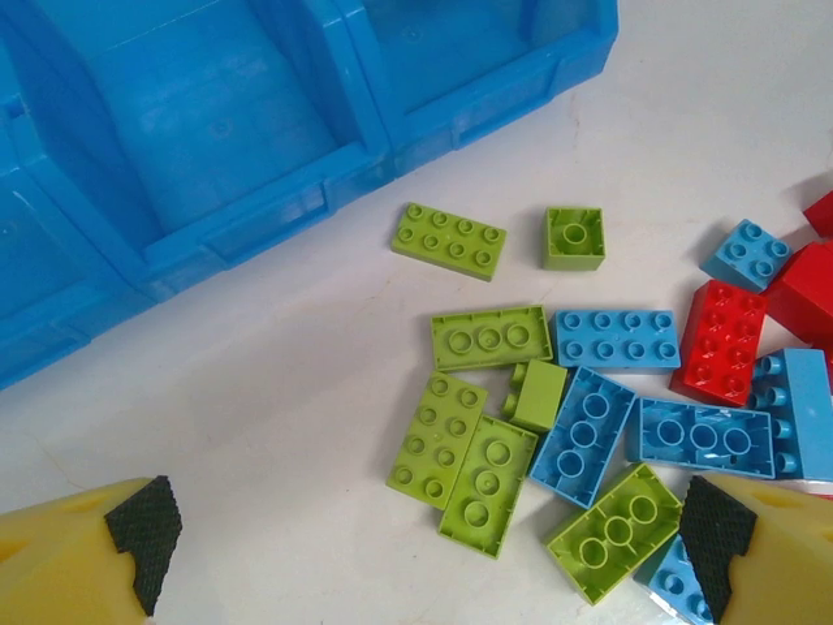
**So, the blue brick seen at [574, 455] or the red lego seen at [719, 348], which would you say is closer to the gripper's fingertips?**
the blue brick

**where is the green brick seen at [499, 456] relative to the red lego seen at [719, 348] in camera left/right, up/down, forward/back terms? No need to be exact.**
left: 115 mm, down: 56 mm and back: 0 mm

